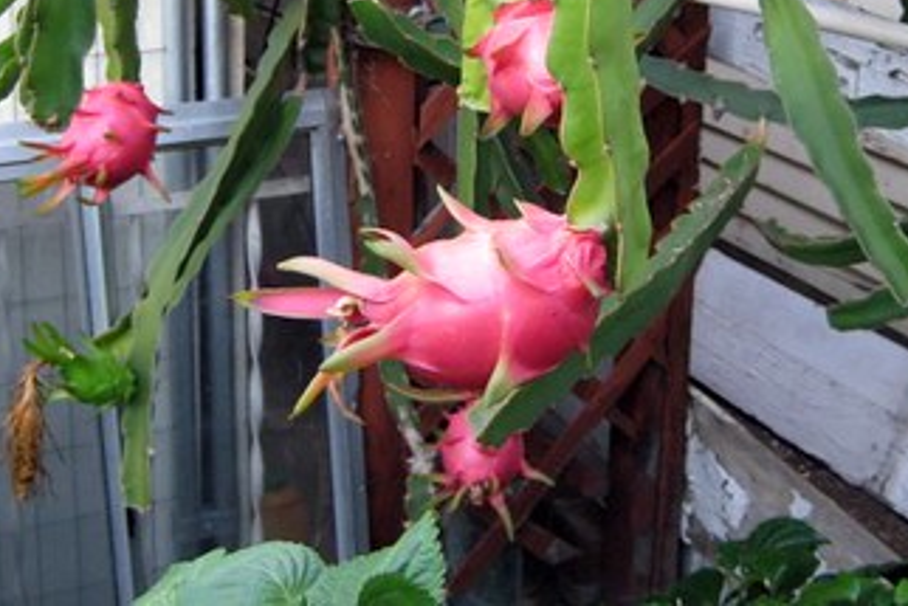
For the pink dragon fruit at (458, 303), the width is 91 millimetres.
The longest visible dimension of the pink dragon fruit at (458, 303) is 165 millimetres.
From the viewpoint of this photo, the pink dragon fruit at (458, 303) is 1041 millimetres away.
